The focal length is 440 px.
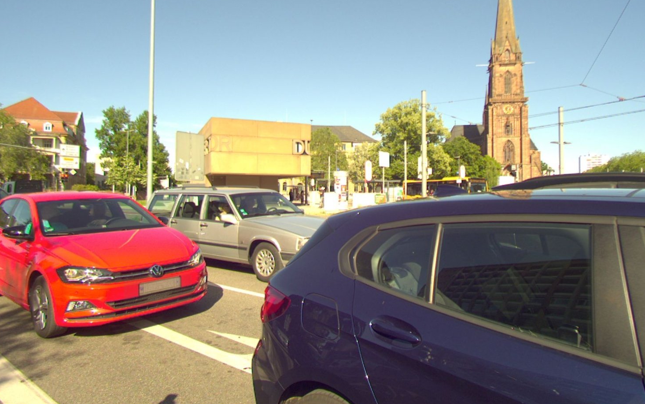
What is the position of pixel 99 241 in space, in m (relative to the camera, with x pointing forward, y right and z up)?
(4.70, -2.36, -0.40)

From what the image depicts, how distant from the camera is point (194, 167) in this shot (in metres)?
15.2

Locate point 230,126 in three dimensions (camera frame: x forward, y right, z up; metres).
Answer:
(38.05, -7.96, 6.39)

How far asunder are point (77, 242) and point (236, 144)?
34407 millimetres

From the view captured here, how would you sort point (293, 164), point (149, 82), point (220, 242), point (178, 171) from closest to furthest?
point (220, 242) → point (178, 171) → point (149, 82) → point (293, 164)

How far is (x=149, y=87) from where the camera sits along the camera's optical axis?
16.2m

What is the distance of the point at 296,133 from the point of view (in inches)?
1583

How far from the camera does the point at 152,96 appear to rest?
53.4 ft

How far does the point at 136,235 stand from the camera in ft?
16.4

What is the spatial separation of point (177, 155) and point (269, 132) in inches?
987

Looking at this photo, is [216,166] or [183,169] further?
[216,166]

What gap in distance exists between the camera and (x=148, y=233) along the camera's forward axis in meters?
5.16

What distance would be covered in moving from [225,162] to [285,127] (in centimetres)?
636

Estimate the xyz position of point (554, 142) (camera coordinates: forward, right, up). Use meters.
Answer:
(29.48, 15.73, 3.94)

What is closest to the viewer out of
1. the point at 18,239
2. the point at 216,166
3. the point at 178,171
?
the point at 18,239

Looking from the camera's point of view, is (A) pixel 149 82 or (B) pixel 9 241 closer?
(B) pixel 9 241

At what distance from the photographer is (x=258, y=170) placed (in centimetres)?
3896

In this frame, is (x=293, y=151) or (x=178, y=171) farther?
(x=293, y=151)

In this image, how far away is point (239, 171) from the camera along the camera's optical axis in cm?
3832

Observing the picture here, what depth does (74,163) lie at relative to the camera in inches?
1772

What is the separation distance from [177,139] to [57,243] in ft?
34.8

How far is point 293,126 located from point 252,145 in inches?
167

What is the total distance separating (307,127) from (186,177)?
2662cm
